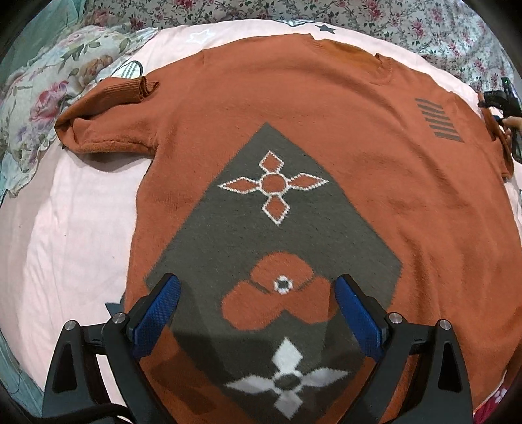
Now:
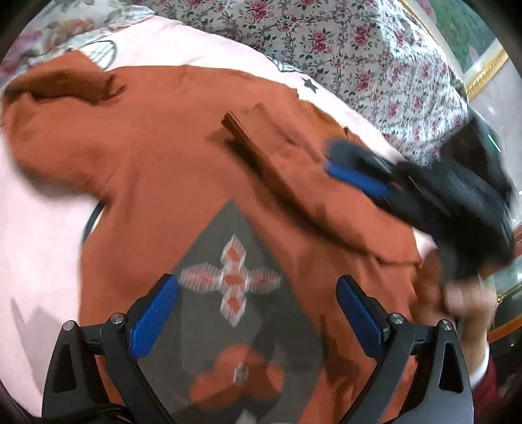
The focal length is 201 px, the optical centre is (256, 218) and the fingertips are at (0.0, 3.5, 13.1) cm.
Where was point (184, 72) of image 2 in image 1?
[203, 55]
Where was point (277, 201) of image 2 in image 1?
[312, 117]
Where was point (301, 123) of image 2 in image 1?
[324, 58]
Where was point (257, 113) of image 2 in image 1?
[276, 61]
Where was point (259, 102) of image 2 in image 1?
[275, 53]
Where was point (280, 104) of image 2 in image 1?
[296, 49]
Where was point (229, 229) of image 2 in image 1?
[264, 146]
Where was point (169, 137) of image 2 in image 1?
[200, 100]
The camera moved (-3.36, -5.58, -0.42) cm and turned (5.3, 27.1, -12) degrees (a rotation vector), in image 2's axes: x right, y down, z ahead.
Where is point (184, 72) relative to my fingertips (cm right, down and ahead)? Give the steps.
Same point in image 1: (203, 55)
Lens distortion: too large to triangulate
Depth ≈ 18.9 cm
Right of the camera ≈ -9.0 cm
Down from the camera ≈ -18.0 cm
From the fingertips = (right, down, depth) - fingertips = (-9.0, -18.0, 18.9) - (0.0, 3.5, 13.1) = (-9.0, -21.5, 5.8) cm
Between the fingers? no
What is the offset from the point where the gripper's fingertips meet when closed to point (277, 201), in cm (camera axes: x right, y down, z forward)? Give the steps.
Same point in image 1: (312, 117)
Lens distortion: too large to triangulate
Depth ≈ 18.4 cm
Right of the camera = (x - centre x) × depth / focal length = (277 - 256) × 18.4 / 201 = 1.9 cm
Down from the camera = (y - centre y) × depth / focal length = (201 - 218) × 18.4 / 201 = -1.6 cm
From the fingertips = (right, down, depth) - fingertips = (1.9, -1.6, 18.4) - (0.0, 3.5, 13.1) = (1.9, -5.1, 5.3) cm
Between the fingers? no
